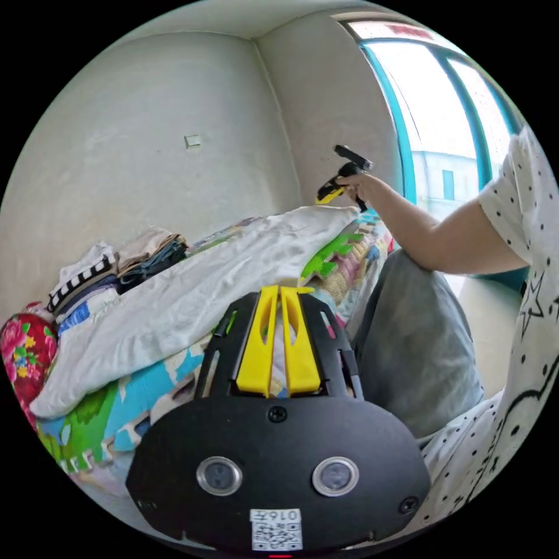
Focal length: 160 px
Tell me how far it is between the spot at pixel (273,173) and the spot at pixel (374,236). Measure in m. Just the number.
1.74
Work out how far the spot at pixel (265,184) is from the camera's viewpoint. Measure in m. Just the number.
1.67
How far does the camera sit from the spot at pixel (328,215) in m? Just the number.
0.55
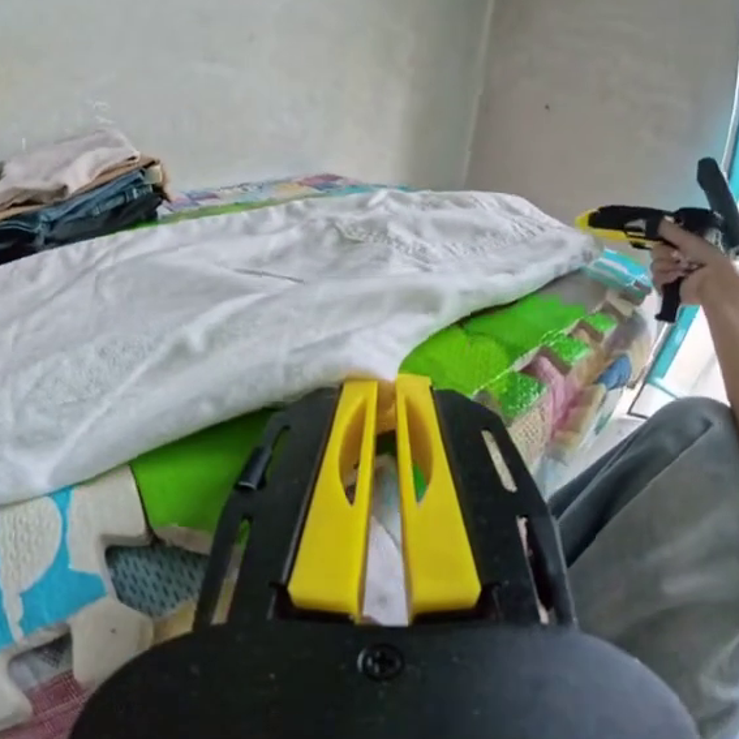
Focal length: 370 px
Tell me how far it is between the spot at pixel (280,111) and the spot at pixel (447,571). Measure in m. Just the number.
1.55
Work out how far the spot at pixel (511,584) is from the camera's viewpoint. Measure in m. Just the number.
0.06
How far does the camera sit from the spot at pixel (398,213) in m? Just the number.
0.51
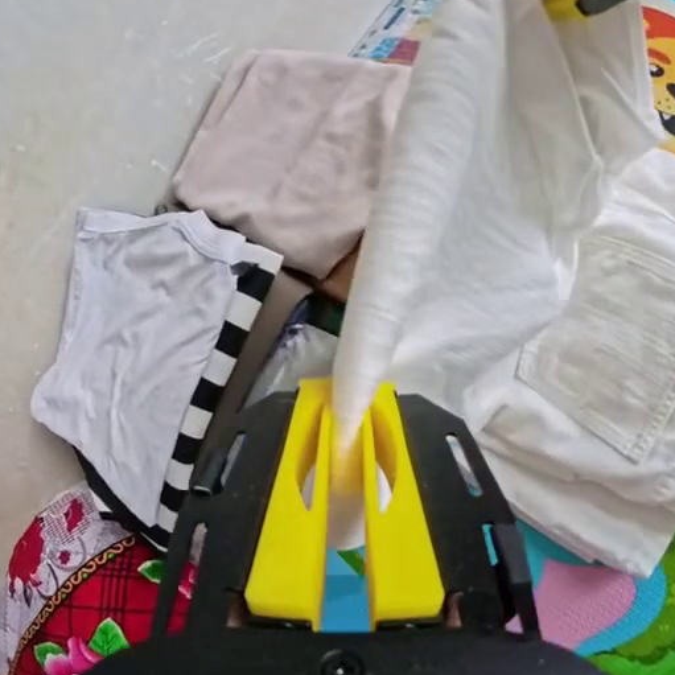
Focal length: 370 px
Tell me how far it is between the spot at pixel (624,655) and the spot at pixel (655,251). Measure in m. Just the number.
0.50
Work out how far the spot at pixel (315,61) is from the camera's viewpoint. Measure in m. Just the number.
0.57
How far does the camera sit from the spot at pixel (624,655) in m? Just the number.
0.27
